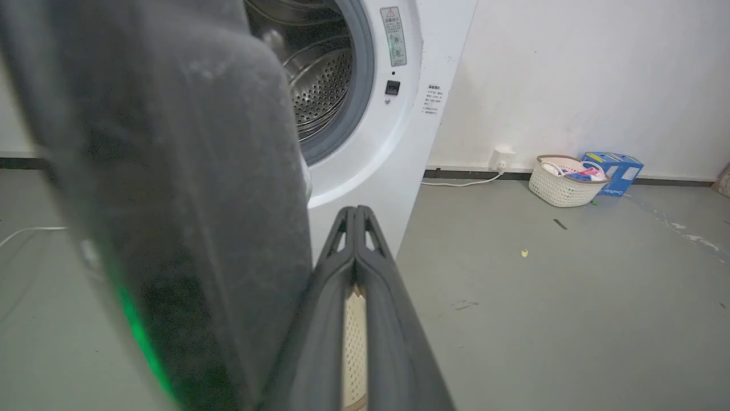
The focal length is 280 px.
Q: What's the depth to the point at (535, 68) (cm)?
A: 103.4 centimetres
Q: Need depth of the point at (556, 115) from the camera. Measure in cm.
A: 116.8 centimetres
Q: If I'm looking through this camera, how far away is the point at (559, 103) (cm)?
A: 113.4 centimetres
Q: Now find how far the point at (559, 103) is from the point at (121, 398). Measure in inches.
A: 62.6 inches
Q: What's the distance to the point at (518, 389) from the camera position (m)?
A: 0.547 metres
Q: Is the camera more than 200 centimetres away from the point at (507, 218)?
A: no
